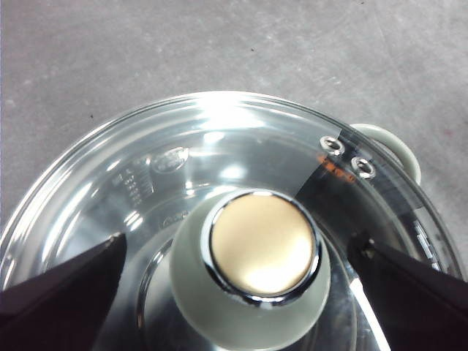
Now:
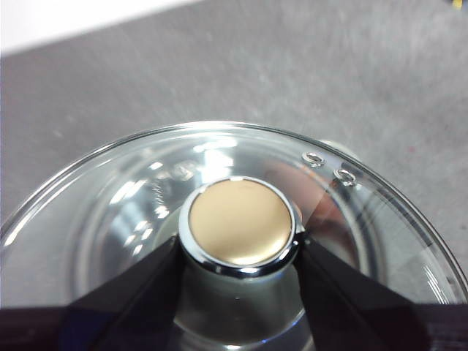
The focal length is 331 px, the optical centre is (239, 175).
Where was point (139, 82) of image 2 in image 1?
[116, 37]
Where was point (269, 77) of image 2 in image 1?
[278, 37]
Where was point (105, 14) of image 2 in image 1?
out of view
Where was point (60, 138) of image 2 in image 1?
[13, 108]
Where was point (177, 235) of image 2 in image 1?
moved
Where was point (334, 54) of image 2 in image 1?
[356, 11]
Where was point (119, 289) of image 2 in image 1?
on the gripper
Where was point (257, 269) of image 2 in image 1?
moved
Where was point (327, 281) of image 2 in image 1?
on the gripper
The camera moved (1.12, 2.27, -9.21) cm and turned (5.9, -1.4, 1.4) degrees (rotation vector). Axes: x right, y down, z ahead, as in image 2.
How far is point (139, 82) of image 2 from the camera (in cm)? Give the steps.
Match in image 1: (116, 37)
Lens distortion: small
Without the rotation = (116, 37) rotated by (-5.9, 1.4, -1.4) degrees = (127, 79)
Shift in x = 127 - 139 = -12 px
Pixels from centre = 127 - 239 = -112 px
Depth = (focal length · move right - pixels from centre · move ahead) / shift = (331 · 1.12 - (-112) · (-9.21)) / (-12) = (370.72 - 1031.52) / (-12) = -660.8 / (-12) = 55.1 cm
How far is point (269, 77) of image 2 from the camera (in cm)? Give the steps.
Match in image 1: (278, 37)
Lens distortion: small
Without the rotation = (278, 37) rotated by (-5.9, 1.4, -1.4) degrees = (282, 74)
Shift in x = 282 - 269 = 13 px
Pixels from centre = 282 - 239 = 43 px
Depth = (focal length · move right - pixels from centre · move ahead) / shift = (331 · 1.12 - 43 · (-9.21)) / 13 = (370.72 - (-396.03)) / 13 = 766.75 / 13 = 59.0 cm
